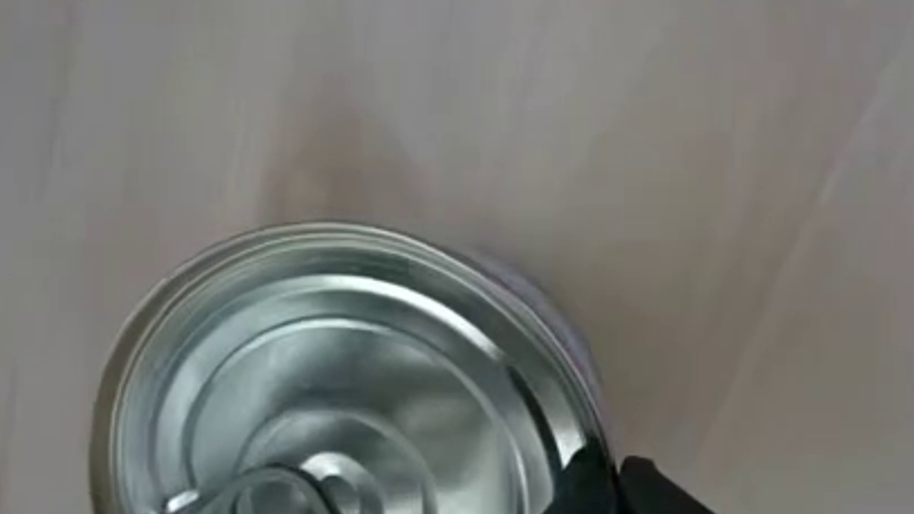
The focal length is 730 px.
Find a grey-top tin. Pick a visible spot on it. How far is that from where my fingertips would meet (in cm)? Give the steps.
Where the fingertips would meet: at (590, 491), depth ≈ 11.0 cm
Grey-top tin: at (344, 416), depth ≈ 10.6 cm
Ahead = object depth − fingertip depth = 10.6 − 11.0 = -0.4 cm
Right of the fingertips ≈ -3.6 cm
Down from the fingertips ≈ -1.1 cm
Distance = √(ahead² + right² + down²) = √((-0.4)² + (-3.6)² + (-1.1)²) = 3.8 cm
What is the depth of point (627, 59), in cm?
12.0
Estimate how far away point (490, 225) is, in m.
0.13
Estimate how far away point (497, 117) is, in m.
0.12
